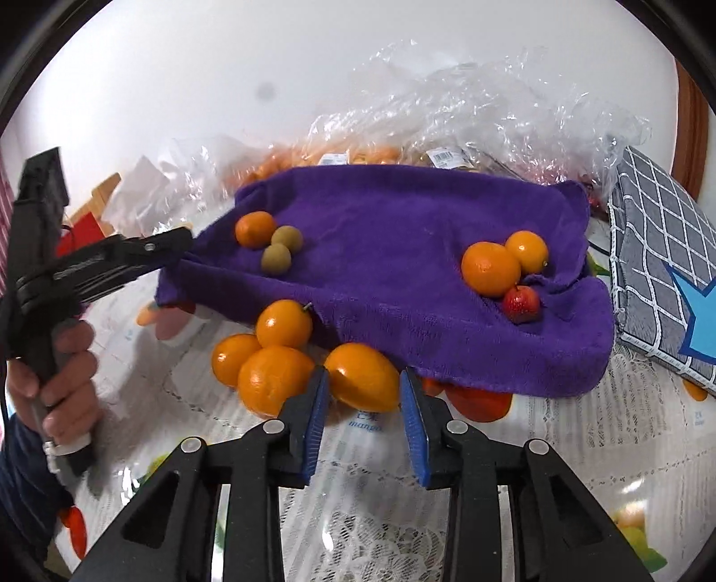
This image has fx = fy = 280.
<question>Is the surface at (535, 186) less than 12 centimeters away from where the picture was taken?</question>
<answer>no</answer>
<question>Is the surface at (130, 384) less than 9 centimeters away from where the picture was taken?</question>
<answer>no</answer>
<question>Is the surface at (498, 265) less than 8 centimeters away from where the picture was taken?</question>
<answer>no</answer>
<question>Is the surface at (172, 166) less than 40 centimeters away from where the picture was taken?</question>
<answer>no</answer>
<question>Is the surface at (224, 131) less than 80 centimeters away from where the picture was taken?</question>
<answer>yes</answer>
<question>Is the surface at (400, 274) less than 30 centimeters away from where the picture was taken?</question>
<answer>yes</answer>
